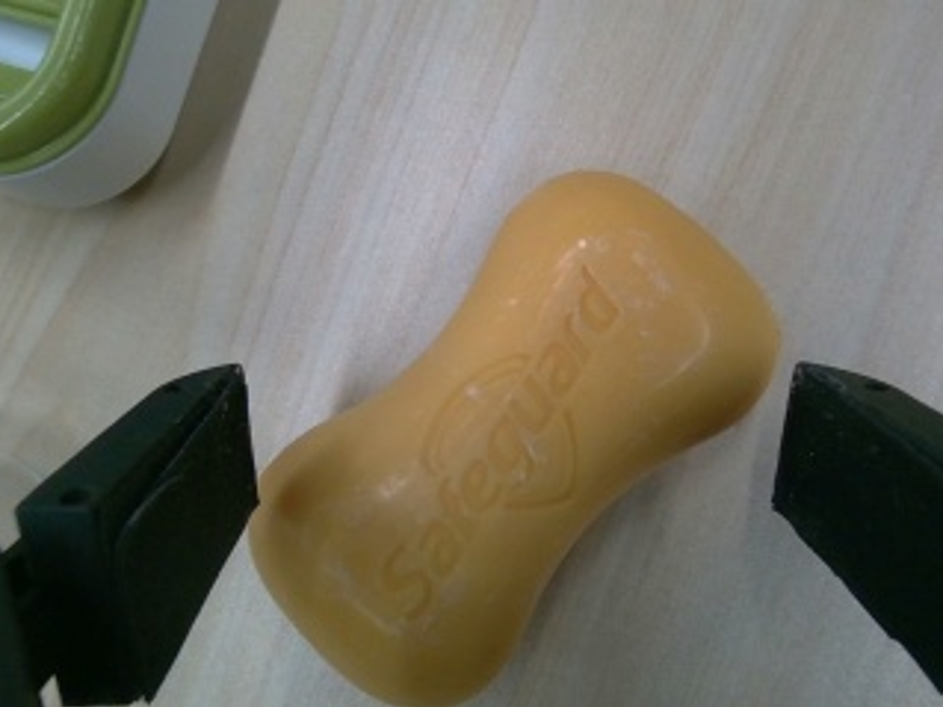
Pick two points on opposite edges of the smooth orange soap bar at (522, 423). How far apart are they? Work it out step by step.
Actual span ≈ 9.0 cm
Opposite edges: (313, 641), (705, 234)
Apparent span = √((705 − 313)² + (641 − 234)²) = 565 px
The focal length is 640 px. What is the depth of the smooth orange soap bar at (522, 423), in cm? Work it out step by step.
Distance = focal length × actual span / apparent span = 640 × 9.0 / 565 = 10.2 cm
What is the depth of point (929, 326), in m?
0.119
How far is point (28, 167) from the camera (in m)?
0.107
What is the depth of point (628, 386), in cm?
9.7
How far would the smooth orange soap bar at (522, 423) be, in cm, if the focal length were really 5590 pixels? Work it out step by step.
Distance = focal length × actual span / apparent span = 5590 × 9.0 / 565 = 89.0 cm
